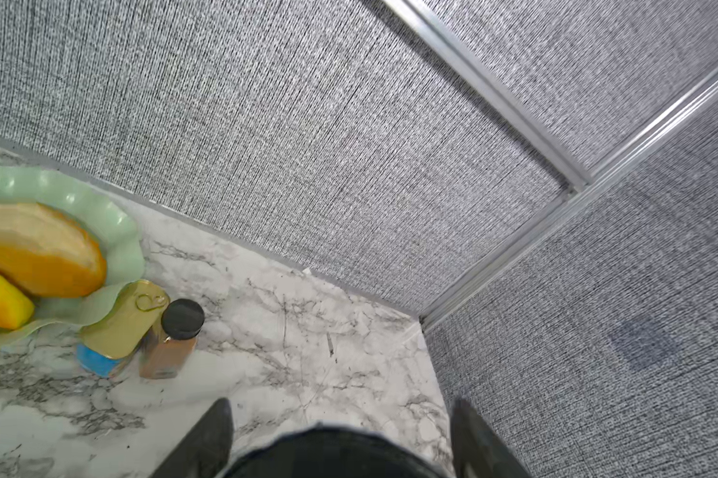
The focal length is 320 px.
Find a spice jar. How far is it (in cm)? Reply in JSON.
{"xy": [168, 344], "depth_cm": 34.6}
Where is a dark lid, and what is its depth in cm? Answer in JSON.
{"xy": [184, 316], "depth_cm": 35.1}
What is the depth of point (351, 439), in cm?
7.7
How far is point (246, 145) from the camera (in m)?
0.56
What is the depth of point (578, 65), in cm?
51.8
